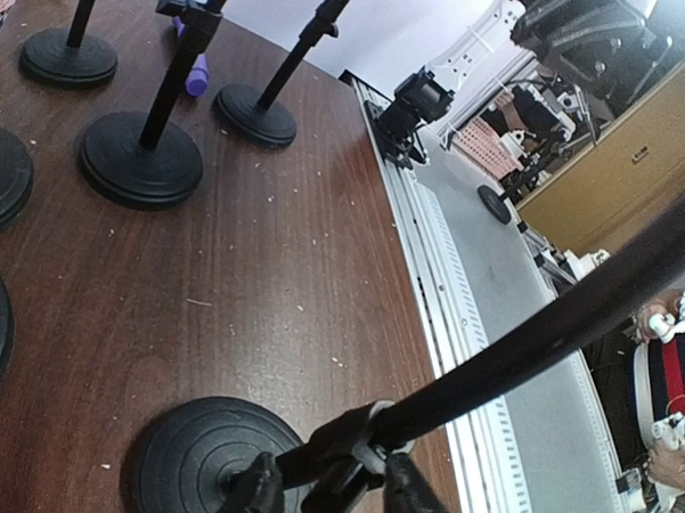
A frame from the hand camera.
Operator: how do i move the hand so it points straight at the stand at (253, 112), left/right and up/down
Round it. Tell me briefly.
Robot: 4 inches left and 3 inches up.
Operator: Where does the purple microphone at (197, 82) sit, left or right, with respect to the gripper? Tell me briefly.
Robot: I'd say left.
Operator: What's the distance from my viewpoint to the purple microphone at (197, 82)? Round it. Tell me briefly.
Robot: About 15 inches.
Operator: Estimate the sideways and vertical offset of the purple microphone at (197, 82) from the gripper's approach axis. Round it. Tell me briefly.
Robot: Move the gripper 6 inches left and 5 inches up.
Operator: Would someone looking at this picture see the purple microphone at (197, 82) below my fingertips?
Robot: No.
